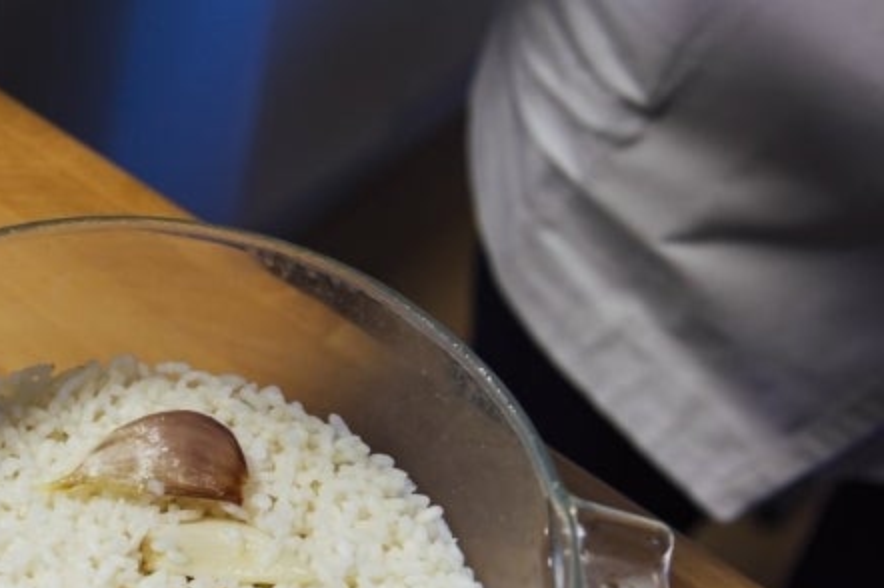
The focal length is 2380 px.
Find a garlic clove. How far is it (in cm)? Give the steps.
Location: (165, 461)
Endpoints: (55, 481), (243, 457)
Size in the image = √((243 - 55)² + (481 - 457)²) = 190 px
Actual size ≈ 4.4 cm
Distance from the camera = focal length · actual size / size in the image = 2380 · 4.4 / 190 = 55.1 cm
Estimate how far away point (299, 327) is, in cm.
61.7
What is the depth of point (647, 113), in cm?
73.9
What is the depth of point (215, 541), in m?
0.550
